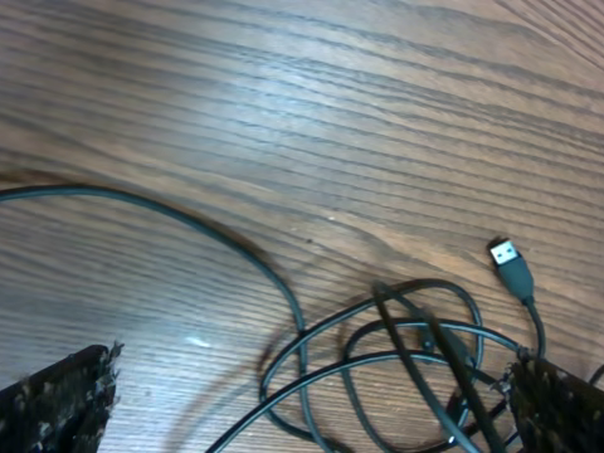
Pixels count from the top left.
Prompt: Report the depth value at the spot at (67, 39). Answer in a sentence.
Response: In this image, the depth of the spot at (67, 39) is roughly 15.5 cm.

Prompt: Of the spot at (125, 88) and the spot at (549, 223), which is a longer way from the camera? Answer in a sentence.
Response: For the spot at (125, 88) versus the spot at (549, 223), the deeper object is the spot at (549, 223).

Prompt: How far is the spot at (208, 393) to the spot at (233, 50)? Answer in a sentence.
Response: The straight-line distance between the spot at (208, 393) and the spot at (233, 50) is 16.7 cm.

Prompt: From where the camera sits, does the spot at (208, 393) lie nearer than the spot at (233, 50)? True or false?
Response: false

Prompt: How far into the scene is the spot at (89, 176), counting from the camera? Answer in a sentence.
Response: Relative to the camera, the spot at (89, 176) sits at a depth of 17.0 cm.

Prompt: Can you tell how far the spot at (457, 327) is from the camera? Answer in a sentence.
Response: Seen from the camera, the spot at (457, 327) lies at a depth of 23.9 cm.

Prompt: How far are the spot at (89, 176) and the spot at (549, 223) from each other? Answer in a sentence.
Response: distance from the spot at (89, 176) to the spot at (549, 223) is roughly 25.1 cm

